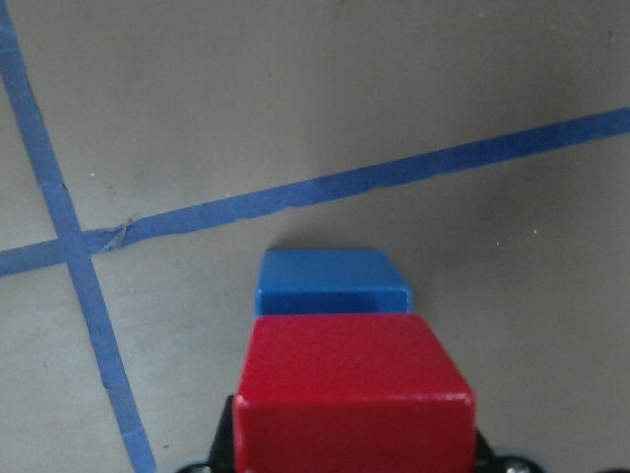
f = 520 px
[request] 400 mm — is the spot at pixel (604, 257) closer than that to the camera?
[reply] Yes.
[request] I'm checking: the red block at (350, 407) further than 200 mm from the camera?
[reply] No.
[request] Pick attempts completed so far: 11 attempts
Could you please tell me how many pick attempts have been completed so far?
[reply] So far, 11 attempts have been completed.
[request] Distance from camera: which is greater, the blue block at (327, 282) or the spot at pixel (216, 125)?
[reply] The spot at pixel (216, 125).
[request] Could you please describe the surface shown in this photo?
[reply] A plain grey surface with blue tape lines
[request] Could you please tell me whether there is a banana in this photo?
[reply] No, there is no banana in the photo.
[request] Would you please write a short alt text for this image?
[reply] A red block in the foreground partly covers a blue block on a grey surface marked with blue lines.
